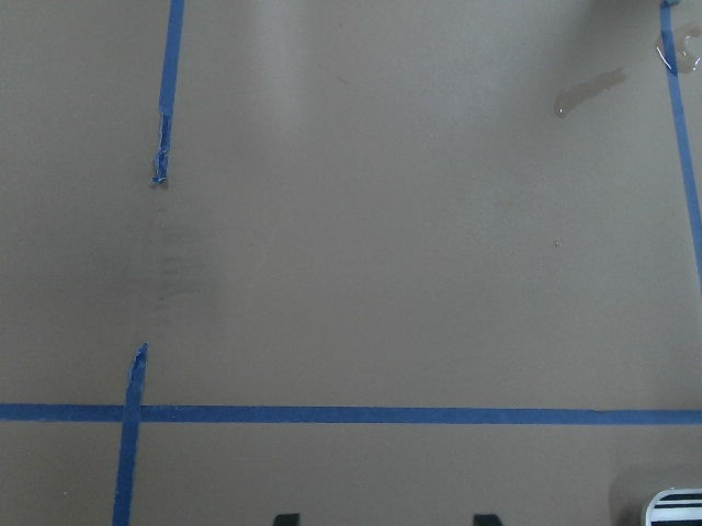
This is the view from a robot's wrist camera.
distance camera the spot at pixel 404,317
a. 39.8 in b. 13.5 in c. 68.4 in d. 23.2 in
b. 13.5 in
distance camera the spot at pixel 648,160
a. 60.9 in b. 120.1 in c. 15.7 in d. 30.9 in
c. 15.7 in
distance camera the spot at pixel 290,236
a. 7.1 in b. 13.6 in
b. 13.6 in
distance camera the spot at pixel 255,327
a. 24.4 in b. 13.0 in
b. 13.0 in
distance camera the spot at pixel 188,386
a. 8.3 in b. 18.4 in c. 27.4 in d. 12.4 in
d. 12.4 in
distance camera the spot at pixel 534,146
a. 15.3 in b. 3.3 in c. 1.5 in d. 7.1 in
a. 15.3 in
